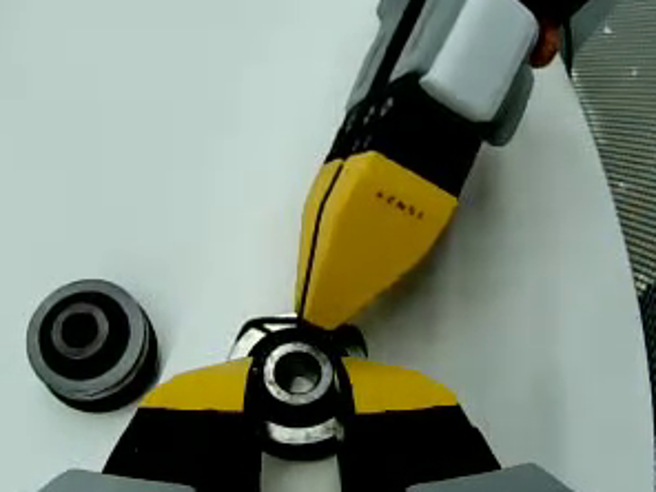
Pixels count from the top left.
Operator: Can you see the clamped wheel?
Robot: Yep.
